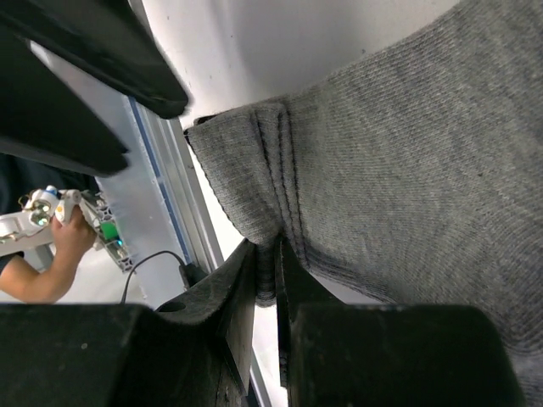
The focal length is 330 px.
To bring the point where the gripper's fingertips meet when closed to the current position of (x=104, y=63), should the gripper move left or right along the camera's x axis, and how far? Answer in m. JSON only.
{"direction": "left", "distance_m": 0.034}

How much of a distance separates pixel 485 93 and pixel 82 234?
936mm

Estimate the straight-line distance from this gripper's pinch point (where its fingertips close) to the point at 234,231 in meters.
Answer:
0.072

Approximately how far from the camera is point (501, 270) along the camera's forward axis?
76 mm

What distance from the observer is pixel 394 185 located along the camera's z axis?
94mm

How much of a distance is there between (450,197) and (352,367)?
0.064m

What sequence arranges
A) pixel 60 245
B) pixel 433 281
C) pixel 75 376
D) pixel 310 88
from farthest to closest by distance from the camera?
1. pixel 60 245
2. pixel 310 88
3. pixel 433 281
4. pixel 75 376

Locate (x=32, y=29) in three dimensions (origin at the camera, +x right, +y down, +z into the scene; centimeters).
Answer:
(-4.8, -3.4, 6.5)

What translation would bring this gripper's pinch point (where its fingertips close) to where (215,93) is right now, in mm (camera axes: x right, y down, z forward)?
(-28, -75, 23)

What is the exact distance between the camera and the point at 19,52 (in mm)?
98

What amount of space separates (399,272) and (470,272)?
0.081ft

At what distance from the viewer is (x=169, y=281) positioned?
454 mm

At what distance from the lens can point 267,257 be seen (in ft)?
0.440

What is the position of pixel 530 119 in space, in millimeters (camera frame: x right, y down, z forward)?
(50, -16, 65)

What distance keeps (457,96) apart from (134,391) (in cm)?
8.1

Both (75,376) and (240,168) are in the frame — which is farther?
(240,168)

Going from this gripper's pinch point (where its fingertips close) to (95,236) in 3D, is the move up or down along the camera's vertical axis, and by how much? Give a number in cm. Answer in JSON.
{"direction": "down", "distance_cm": 7.2}

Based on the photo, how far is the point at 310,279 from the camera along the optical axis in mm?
94

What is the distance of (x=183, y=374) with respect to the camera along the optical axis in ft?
0.176

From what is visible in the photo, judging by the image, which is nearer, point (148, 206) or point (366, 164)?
point (366, 164)

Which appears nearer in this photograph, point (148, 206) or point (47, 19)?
point (47, 19)

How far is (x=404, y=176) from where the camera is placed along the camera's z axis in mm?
91

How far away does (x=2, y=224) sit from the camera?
0.804 m

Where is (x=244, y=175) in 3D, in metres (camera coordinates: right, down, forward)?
(-0.013, -0.010, 0.129)

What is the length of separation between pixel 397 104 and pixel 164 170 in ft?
0.785

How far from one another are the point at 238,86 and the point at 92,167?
7.9 centimetres

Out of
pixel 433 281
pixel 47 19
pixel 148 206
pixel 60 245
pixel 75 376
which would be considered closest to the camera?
pixel 75 376
